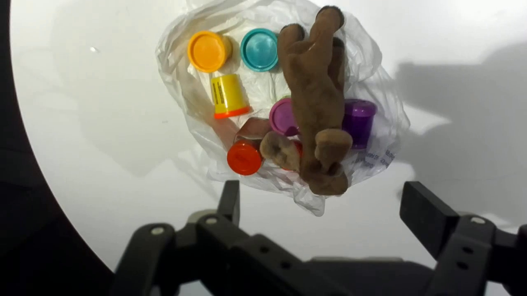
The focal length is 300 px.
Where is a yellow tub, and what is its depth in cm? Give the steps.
Pixel: (229, 95)
Edge pixels: (225, 75), (233, 116)
Apparent size = √((233 - 225)² + (116 - 75)²) = 42 px
Real size ≈ 5.7 cm
Distance from the camera = focal length × real size / apparent size = 300 × 5.7 / 42 = 40.7 cm
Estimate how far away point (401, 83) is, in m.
0.40
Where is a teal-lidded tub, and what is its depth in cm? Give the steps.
Pixel: (259, 49)
Edge pixels: (258, 28), (259, 72)
Apparent size = √((259 - 258)² + (72 - 28)²) = 44 px
Real size ≈ 5.1 cm
Distance from the camera = focal length × real size / apparent size = 300 × 5.1 / 44 = 34.8 cm
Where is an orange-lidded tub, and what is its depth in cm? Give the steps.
Pixel: (206, 52)
Edge pixels: (205, 72), (213, 32)
Apparent size = √((213 - 205)² + (72 - 32)²) = 41 px
Real size ≈ 5.1 cm
Distance from the camera = focal length × real size / apparent size = 300 × 5.1 / 41 = 37.3 cm
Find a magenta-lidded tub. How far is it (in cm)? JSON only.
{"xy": [282, 116], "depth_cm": 39.8}
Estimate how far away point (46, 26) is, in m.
0.48
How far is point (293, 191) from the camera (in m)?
0.42
